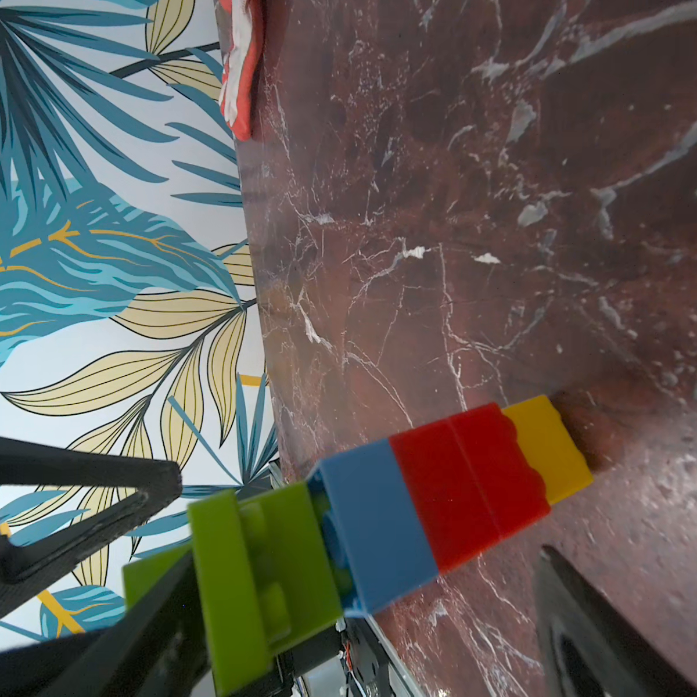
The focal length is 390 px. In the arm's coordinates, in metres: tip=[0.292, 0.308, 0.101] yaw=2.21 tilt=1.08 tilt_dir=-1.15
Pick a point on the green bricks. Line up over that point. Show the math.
Green bricks: at (261, 561)
Where the gripper would land: (566, 479)
Error right in the image ≈ -0.004 m
Error up in the image ≈ 0.010 m (measured parallel to the ground, though from here the point appears below the landing spot)
Image right, in the arm's axes = (cos(yaw), sin(yaw)) = (cos(2.21), sin(2.21)) = (-0.597, 0.803)
Image up, in the arm's axes = (-sin(yaw), cos(yaw)) = (-0.803, -0.597)
Move = error right * image right + error up * image up = -0.004 * (-0.597, 0.803) + 0.010 * (-0.803, -0.597) = (-0.006, -0.009) m
Target = tip + move = (0.292, 0.308) + (-0.006, -0.009) = (0.286, 0.299) m
Distance to move = sqrt((-0.006)^2 + (-0.009)^2) = 0.011 m
Lined up before moving (within 0.02 m)? 0.011 < 0.02, so yes
